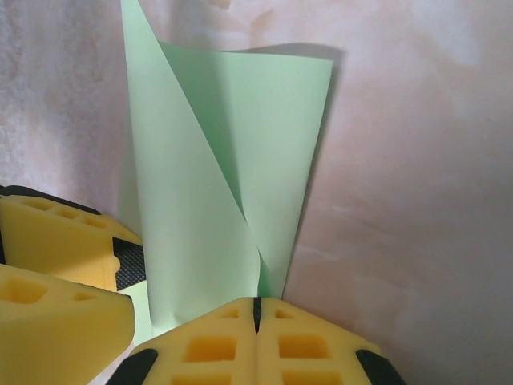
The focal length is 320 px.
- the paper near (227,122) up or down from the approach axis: up
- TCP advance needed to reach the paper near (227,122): 3.1 centimeters
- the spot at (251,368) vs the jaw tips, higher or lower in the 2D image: lower
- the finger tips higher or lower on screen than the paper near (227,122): lower
